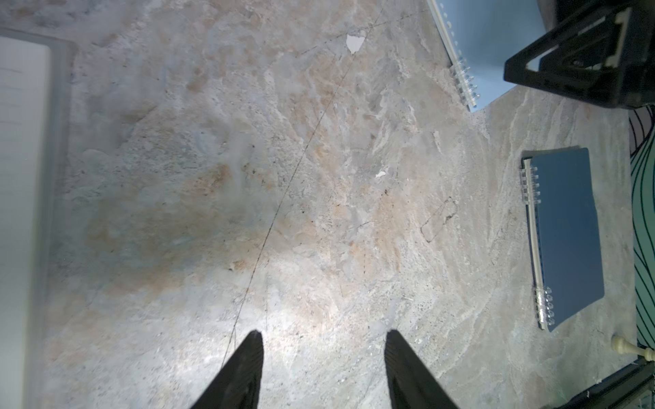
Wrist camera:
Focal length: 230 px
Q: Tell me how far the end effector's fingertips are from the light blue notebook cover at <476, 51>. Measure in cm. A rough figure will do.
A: 32 centimetres
